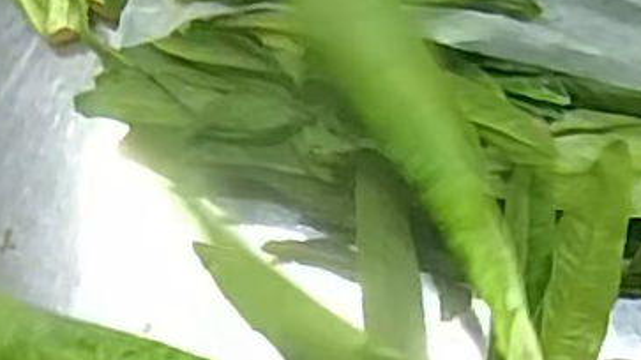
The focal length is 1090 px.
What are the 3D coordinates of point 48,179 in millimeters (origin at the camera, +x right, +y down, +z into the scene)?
(-136, -1, 565)

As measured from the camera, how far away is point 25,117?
579 mm

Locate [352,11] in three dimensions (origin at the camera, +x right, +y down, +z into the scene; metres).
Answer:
(0.011, -0.057, 0.367)

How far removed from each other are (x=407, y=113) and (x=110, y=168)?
23.9cm

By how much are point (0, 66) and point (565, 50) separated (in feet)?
1.041

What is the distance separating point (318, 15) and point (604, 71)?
4.68 inches

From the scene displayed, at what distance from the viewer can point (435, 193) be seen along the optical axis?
14.18 inches

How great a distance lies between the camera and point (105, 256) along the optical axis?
55.4cm

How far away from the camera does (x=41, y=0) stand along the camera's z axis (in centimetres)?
57.6

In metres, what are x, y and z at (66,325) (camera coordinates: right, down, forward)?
(-0.070, 0.040, 0.314)

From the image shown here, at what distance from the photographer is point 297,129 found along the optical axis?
1.584 ft

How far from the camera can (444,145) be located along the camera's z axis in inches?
14.32

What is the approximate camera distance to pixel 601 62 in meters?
0.412

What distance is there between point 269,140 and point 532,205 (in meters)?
0.124

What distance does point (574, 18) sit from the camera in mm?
406

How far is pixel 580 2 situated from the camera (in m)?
0.406

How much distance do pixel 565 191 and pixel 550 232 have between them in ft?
0.059

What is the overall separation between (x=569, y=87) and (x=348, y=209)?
4.75 inches
